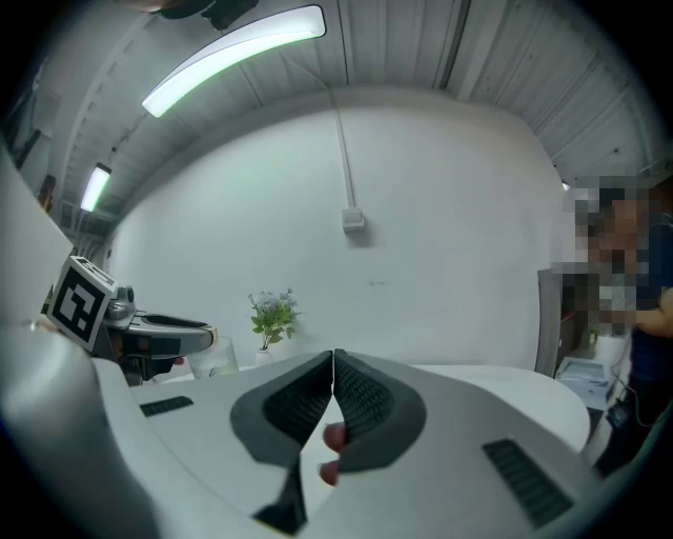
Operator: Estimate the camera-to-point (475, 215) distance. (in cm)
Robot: about 54.8 cm
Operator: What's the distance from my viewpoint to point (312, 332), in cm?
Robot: about 59.6 cm
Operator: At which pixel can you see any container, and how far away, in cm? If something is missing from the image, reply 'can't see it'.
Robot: (215, 359), 14.2 cm
